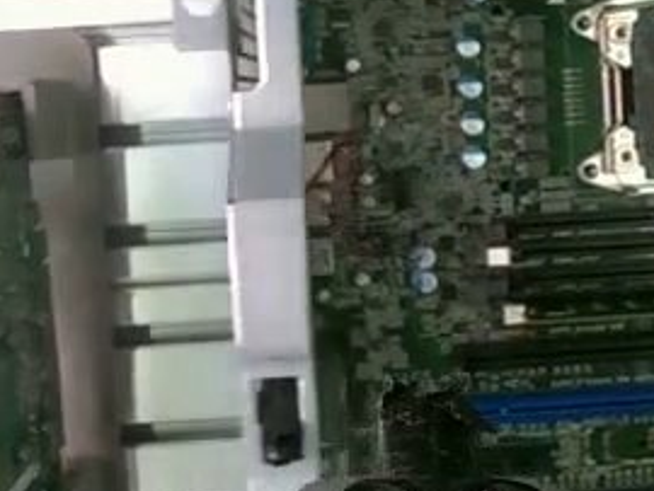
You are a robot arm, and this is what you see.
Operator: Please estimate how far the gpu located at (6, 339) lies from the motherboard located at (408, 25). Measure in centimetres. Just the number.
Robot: 17.9
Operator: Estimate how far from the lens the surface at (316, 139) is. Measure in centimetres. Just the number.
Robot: 33.4
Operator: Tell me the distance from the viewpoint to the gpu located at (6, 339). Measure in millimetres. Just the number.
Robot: 327
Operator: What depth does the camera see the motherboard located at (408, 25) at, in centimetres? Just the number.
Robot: 35.1
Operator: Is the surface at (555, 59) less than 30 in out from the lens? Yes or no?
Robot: yes
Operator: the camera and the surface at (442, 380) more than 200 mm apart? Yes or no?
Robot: yes
